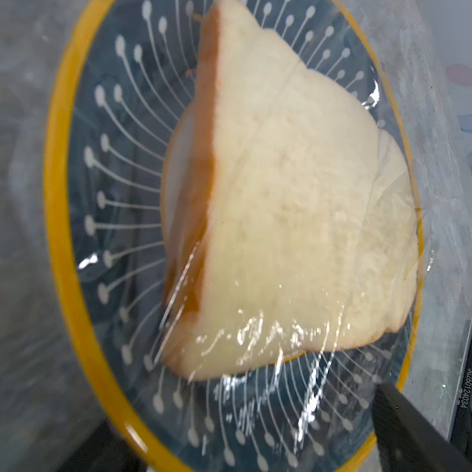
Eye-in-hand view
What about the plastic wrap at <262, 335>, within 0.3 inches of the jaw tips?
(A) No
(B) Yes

A

